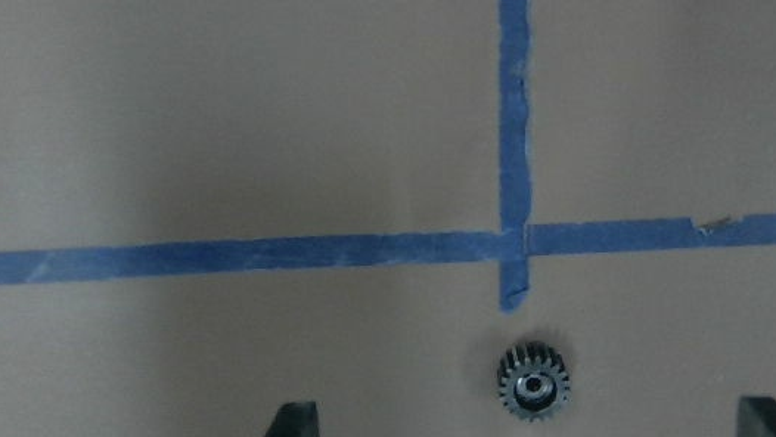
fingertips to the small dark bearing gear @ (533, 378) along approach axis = 5.2 cm
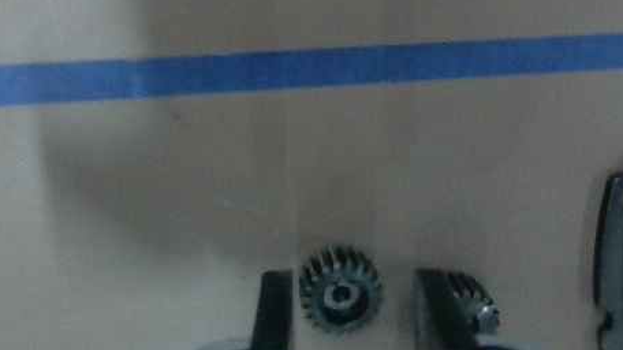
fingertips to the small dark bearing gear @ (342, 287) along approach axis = 1.4 cm
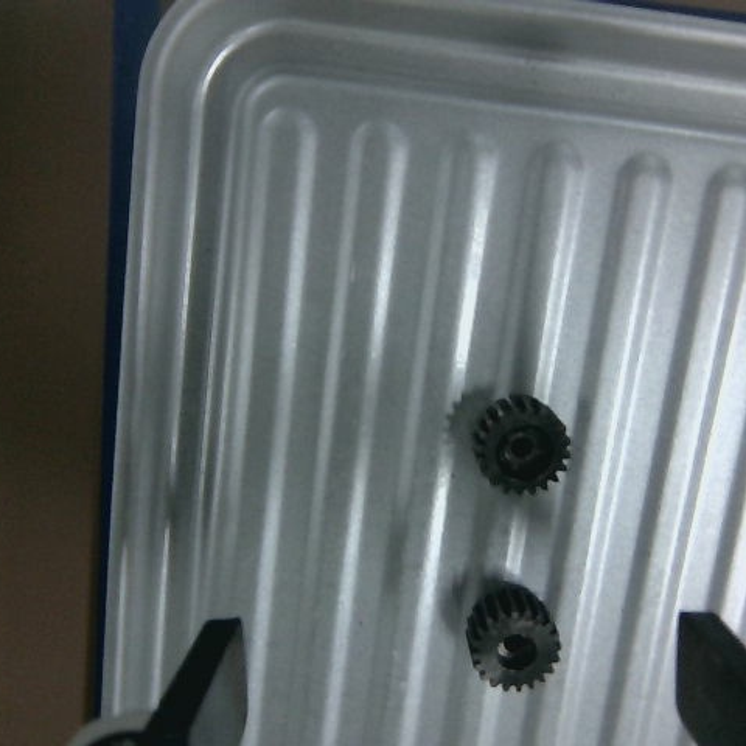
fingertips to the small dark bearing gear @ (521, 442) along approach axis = 0.9 cm
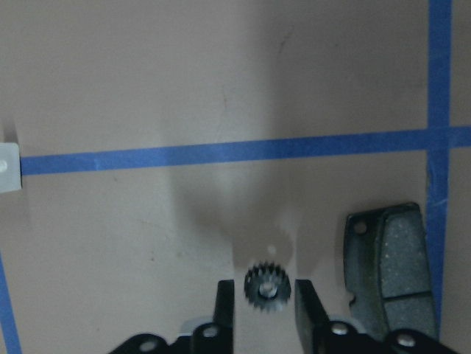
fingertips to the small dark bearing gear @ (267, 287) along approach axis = 1.9 cm
